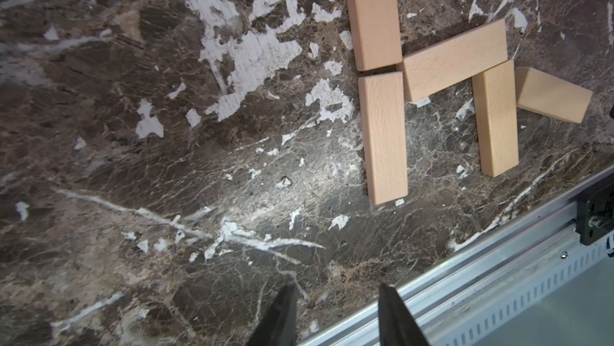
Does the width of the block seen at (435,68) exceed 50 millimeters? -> no
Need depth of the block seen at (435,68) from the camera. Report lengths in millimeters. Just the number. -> 178
